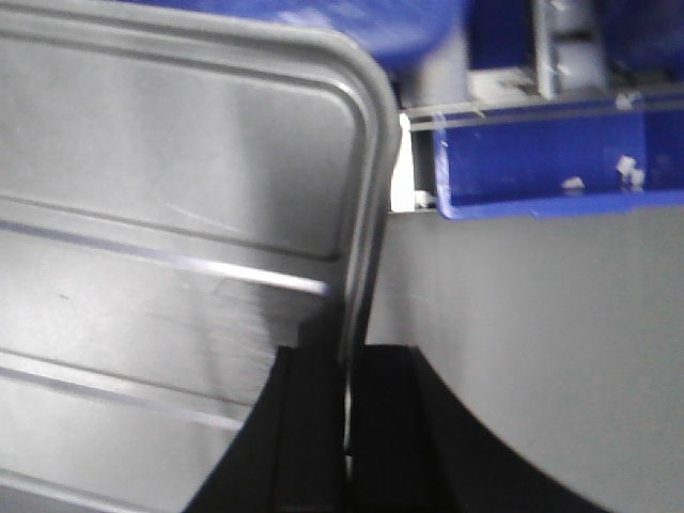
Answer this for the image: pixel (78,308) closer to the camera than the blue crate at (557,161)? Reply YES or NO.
YES
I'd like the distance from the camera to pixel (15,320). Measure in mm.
140 millimetres
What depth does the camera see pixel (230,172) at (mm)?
122 millimetres
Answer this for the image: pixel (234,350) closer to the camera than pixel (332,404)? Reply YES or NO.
NO
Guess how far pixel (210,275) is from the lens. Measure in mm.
128 millimetres
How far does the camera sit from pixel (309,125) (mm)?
118 millimetres
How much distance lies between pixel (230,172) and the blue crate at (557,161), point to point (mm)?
750 millimetres
